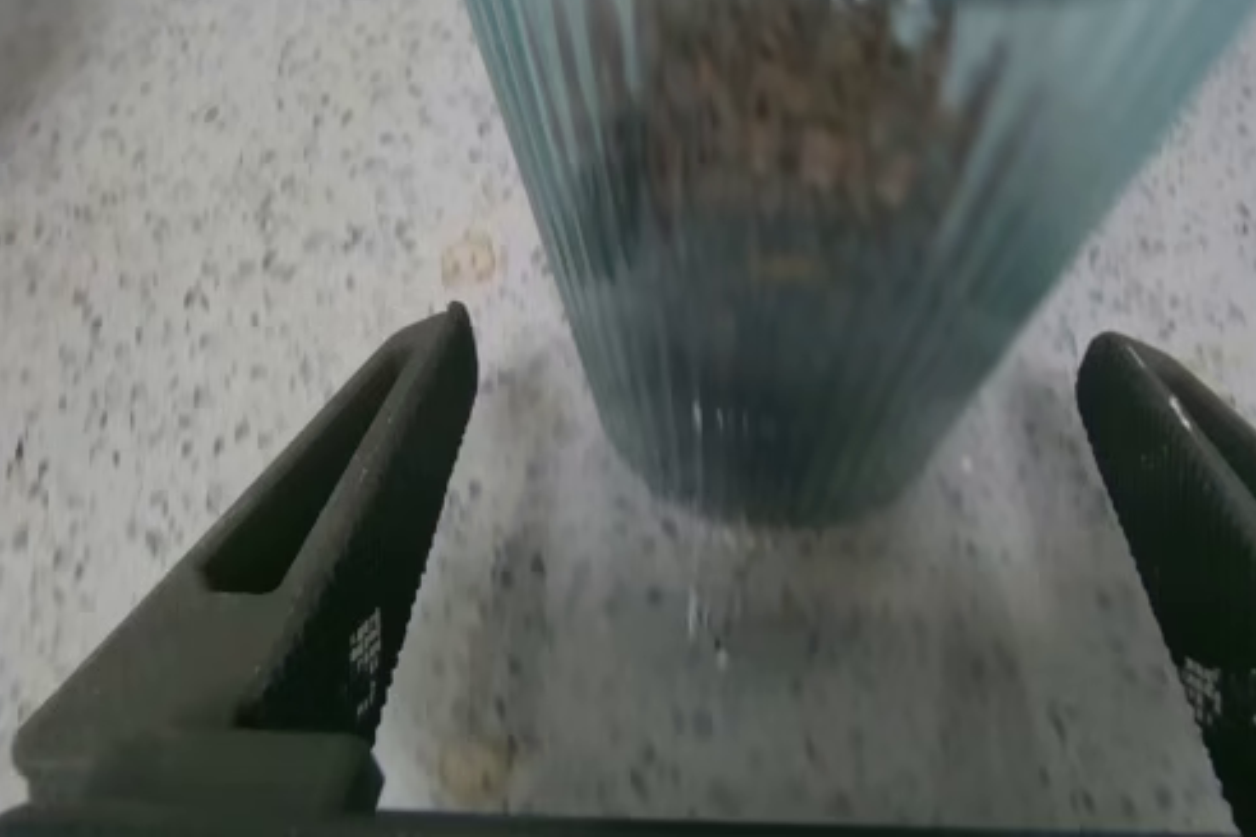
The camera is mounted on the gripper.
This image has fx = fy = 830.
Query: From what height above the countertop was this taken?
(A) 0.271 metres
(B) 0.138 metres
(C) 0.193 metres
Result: B
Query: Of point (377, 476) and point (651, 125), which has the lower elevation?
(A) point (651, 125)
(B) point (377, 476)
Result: B
